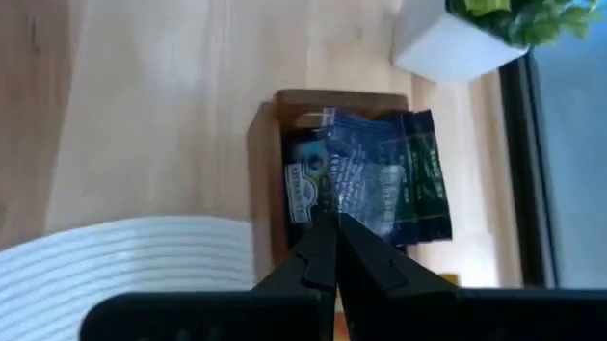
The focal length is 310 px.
Give the depth of the black-and-green tea sachet at column 382, row 186 relative to the camera. (in metres) Just the number. -> 0.15
Give the depth of the wooden tray at column 263, row 180 relative to the camera. (in metres) Just the number. -> 0.16
Give the depth of pixel column 118, row 215 relative to the camera. (in metres) Just the number. -> 0.17
Give the depth of pixel column 75, row 300 relative to the camera. (in metres) Just the number. -> 0.15
Give the depth of pixel column 354, row 67 relative to the camera. (in metres) Just the number. -> 0.23
